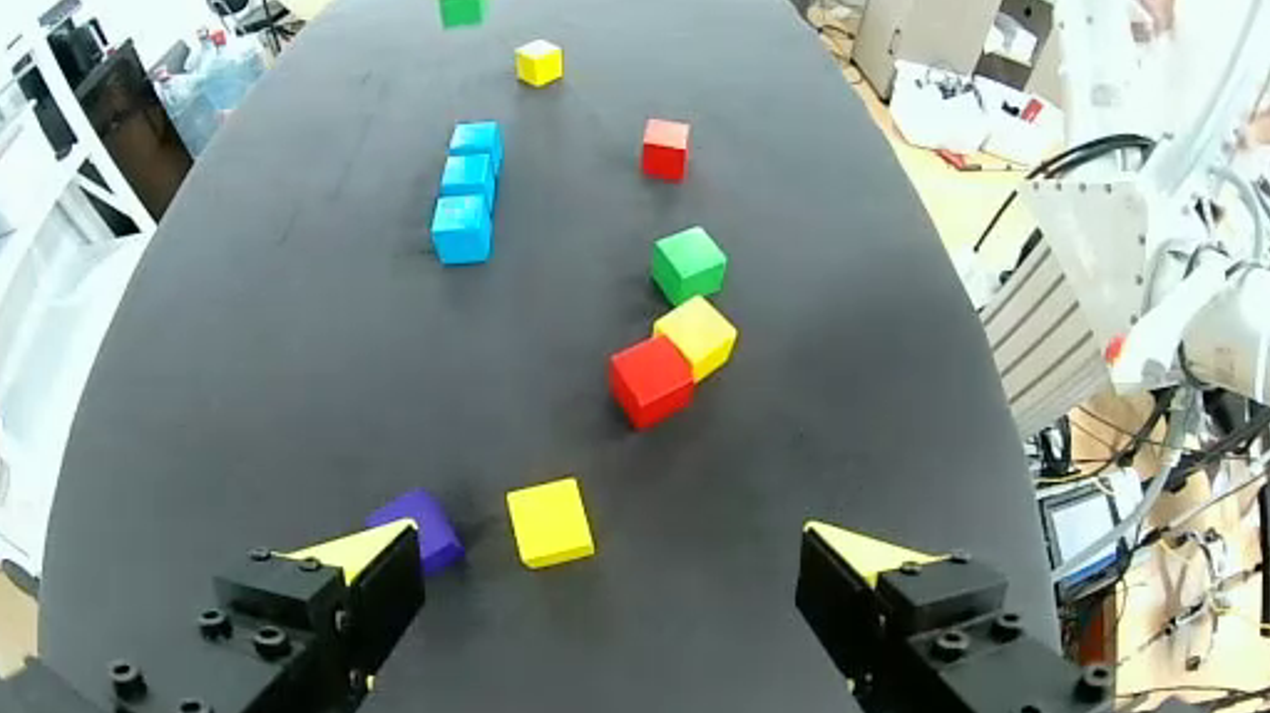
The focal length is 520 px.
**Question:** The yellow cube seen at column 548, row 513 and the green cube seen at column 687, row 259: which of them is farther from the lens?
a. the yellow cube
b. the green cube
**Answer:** b. the green cube

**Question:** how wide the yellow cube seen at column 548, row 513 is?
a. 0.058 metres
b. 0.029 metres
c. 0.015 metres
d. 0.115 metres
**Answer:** b. 0.029 metres

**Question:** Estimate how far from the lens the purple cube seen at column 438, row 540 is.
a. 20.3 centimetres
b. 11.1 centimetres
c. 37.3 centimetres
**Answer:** a. 20.3 centimetres

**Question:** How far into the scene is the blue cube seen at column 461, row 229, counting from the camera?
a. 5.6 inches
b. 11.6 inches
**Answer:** b. 11.6 inches

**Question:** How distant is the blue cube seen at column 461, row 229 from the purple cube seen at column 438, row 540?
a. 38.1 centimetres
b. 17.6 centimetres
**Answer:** b. 17.6 centimetres

